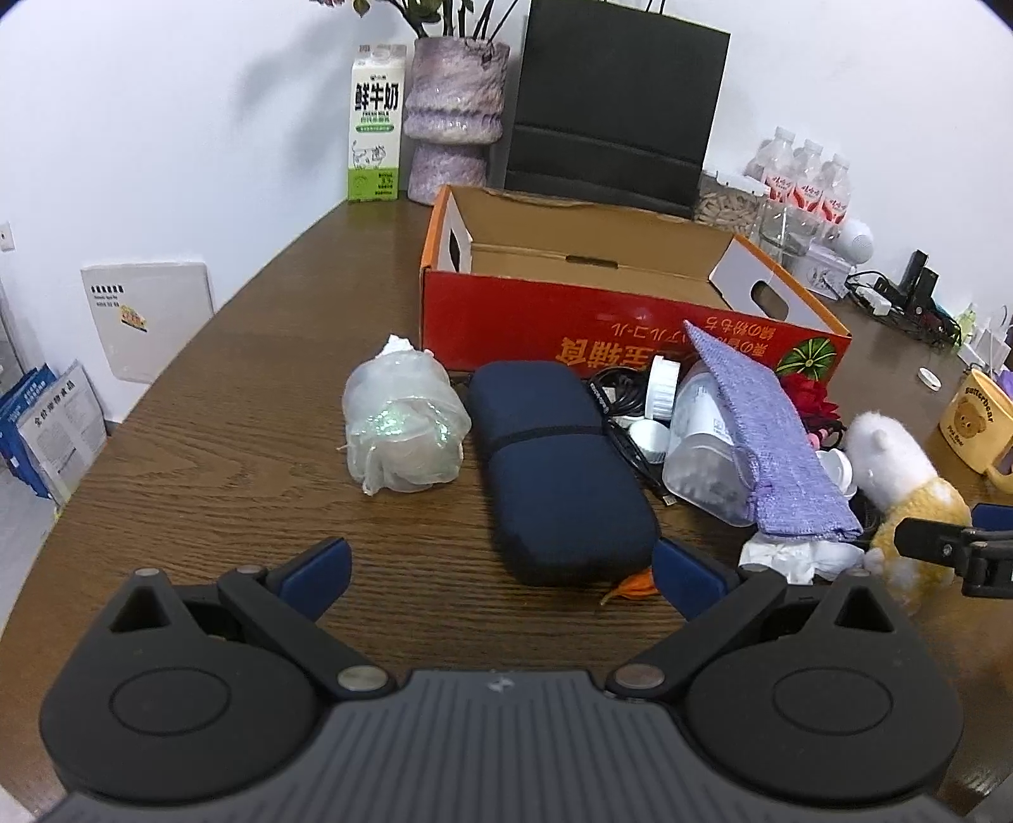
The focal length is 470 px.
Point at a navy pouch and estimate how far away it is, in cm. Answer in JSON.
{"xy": [575, 518], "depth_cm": 20.0}
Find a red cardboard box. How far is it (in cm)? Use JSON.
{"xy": [603, 301], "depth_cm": 27.5}
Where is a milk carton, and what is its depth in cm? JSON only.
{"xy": [378, 69], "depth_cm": 47.7}
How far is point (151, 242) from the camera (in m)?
0.727
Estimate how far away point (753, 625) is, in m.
0.072
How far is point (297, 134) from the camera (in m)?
0.615
